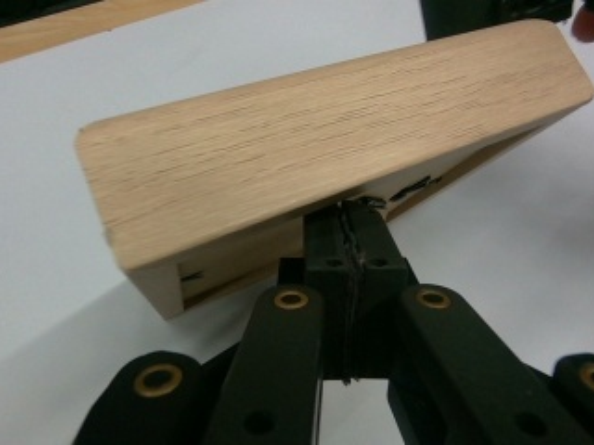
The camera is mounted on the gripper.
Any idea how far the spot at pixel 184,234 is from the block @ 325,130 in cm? About 3.4 centimeters apart.
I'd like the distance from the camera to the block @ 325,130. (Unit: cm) 8.1 centimeters.
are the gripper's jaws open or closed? closed, or nearly so
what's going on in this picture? a black robot gripper is up against a light wooden box-like object on a white surface.
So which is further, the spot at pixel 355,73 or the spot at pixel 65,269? The spot at pixel 65,269 is more distant.
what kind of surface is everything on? a plain white surface
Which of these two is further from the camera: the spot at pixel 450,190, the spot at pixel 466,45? That's the spot at pixel 450,190.
